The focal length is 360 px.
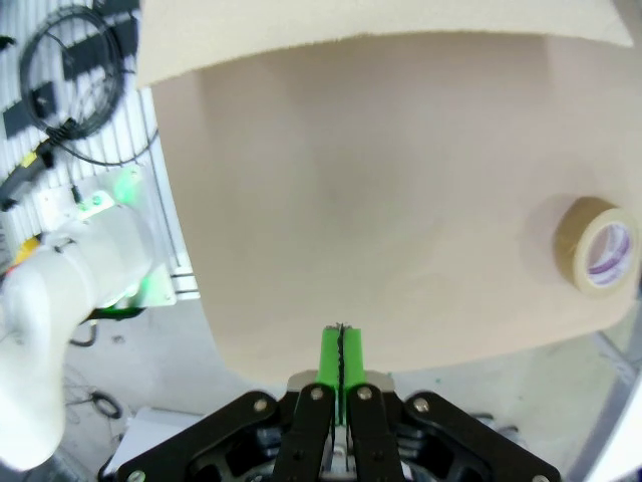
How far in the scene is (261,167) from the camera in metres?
0.360

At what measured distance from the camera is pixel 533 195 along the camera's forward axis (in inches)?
14.07

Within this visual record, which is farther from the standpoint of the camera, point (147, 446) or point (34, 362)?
point (147, 446)

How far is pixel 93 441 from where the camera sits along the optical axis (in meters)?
1.949

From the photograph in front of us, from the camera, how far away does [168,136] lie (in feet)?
1.147

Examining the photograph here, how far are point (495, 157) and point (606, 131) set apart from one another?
0.163m

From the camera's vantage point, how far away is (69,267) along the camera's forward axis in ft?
1.199

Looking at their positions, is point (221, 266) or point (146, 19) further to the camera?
point (221, 266)

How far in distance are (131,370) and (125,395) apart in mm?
229

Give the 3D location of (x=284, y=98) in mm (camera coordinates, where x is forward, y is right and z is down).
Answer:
(335, -37, -147)

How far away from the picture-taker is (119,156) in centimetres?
50.1

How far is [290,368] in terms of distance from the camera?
0.451 meters

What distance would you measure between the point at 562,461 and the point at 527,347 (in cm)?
235.0

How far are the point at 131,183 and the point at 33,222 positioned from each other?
0.263 m

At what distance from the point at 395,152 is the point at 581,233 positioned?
8.79 inches

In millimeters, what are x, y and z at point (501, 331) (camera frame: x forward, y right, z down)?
(422, 229, 105)

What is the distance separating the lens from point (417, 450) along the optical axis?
0.304 ft

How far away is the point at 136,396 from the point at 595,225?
2.102 metres

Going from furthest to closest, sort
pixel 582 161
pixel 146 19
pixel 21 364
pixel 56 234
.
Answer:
pixel 56 234 → pixel 582 161 → pixel 21 364 → pixel 146 19

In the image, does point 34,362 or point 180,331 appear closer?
point 34,362

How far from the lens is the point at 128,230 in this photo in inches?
19.33

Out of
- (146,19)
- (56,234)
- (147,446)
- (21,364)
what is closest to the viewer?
(146,19)

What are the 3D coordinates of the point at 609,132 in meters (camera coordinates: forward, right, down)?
(0.321, 0.342, -0.140)
